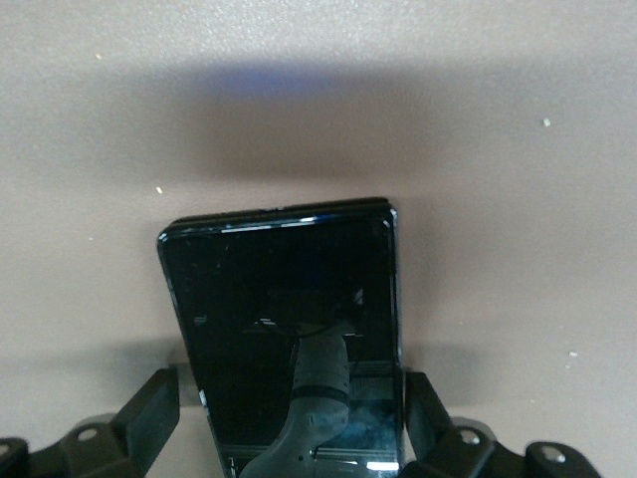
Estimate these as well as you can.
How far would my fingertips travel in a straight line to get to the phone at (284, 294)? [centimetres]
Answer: 6.2
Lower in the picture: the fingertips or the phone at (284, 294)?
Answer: the fingertips
